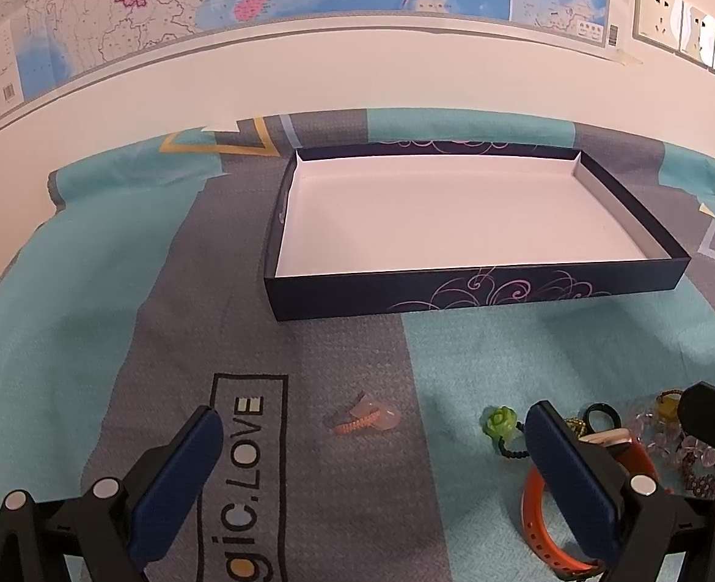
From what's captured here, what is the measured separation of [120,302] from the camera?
0.752 feet

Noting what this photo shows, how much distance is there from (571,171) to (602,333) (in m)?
0.23

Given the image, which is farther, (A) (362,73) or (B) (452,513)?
(A) (362,73)

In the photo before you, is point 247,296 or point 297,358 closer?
point 297,358

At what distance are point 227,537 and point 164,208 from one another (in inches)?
12.05

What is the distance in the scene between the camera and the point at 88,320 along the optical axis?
0.708ft

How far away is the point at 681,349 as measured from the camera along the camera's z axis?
17.5cm

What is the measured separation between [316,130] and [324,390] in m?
0.30

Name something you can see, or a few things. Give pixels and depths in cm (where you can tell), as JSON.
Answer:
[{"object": "pink hair clip", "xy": [364, 421], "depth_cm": 16.3}, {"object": "dark blue box", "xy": [468, 297], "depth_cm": 20.8}, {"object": "orange band", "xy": [547, 542]}]

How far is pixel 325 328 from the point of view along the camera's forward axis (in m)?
0.21

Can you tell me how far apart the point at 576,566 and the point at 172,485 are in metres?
0.14

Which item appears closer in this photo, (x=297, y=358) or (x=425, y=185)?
(x=297, y=358)

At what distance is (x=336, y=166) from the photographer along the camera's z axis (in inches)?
13.26

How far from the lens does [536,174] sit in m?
0.34

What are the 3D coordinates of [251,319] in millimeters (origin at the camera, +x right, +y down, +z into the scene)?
(-62, 17, 214)

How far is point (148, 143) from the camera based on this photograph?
14.80 inches

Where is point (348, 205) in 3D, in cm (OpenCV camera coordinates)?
(-0.7, -6.9, 30.0)

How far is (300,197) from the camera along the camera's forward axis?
0.32m
